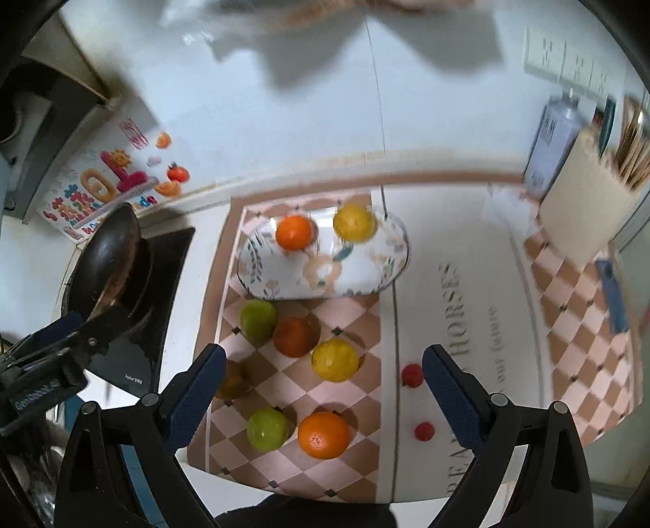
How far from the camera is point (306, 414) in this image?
30.4 cm

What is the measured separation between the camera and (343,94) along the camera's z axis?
319mm

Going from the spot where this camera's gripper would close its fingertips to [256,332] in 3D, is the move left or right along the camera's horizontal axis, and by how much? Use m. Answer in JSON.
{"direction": "left", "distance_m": 0.095}

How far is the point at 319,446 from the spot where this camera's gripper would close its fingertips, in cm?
19.5

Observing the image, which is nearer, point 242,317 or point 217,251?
point 242,317

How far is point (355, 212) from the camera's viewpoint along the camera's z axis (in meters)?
0.351

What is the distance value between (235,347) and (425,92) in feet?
1.681

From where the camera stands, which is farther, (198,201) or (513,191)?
(198,201)

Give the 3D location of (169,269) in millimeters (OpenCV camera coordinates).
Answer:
(-341, -13, 483)

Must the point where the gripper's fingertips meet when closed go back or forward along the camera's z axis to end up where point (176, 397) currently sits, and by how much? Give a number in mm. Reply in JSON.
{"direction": "back", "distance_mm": 62}

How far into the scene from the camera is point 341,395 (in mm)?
306

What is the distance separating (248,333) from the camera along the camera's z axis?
0.339 meters

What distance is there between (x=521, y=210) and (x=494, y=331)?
0.790 feet

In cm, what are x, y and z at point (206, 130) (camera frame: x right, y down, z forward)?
(-21.7, -26.9, 37.2)

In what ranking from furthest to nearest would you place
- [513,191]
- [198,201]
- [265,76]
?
[198,201] > [513,191] > [265,76]

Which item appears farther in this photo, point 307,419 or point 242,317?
point 242,317

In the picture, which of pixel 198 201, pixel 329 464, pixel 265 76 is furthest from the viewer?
pixel 198 201

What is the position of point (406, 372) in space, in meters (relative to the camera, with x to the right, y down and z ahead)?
(0.102, 0.119, 0.281)

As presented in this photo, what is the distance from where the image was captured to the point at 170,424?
57 millimetres

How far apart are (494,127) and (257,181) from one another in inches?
19.22

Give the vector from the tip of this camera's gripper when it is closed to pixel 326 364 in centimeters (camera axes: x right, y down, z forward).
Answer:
(0.2, 6.7, 15.1)

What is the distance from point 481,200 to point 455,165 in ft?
0.289

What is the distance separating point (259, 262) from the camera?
42.1 cm

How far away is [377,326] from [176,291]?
400 mm

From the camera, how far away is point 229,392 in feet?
0.992

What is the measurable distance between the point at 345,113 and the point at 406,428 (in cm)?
47.8

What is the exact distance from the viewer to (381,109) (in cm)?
33.9
